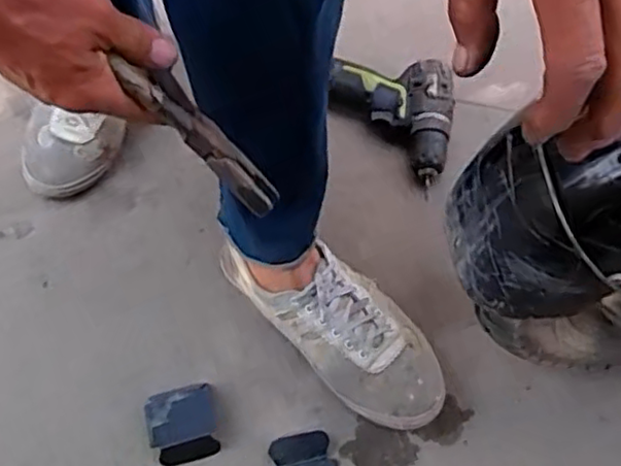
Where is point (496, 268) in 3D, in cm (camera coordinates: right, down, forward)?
(11.1, 2.1, 40.0)

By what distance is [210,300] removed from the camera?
2.300 ft

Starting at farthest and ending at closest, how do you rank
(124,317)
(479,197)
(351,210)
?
1. (351,210)
2. (124,317)
3. (479,197)

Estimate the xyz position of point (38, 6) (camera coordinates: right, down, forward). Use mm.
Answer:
(-132, -110, 339)

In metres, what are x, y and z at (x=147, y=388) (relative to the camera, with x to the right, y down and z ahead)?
(-0.154, 0.148, 0.649)

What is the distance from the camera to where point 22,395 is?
64.7 cm

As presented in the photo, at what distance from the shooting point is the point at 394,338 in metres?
0.63

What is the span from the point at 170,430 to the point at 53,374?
138mm

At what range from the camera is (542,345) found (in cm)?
51.3

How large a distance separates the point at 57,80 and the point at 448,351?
44.8 centimetres

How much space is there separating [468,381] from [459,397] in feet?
0.06

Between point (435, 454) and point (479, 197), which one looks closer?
point (479, 197)

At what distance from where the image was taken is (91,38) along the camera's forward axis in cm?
36.3

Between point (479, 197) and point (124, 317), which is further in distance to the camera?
point (124, 317)

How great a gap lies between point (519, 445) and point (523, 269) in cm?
30.3

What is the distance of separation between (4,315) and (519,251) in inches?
21.00

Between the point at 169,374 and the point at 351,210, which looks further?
the point at 351,210

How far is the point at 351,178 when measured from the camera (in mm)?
774

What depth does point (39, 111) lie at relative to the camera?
2.538 feet

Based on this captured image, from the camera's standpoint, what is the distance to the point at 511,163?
379 mm

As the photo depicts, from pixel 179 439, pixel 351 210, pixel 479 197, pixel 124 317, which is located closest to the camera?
pixel 479 197

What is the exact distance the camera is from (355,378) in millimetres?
614

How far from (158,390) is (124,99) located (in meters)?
0.34
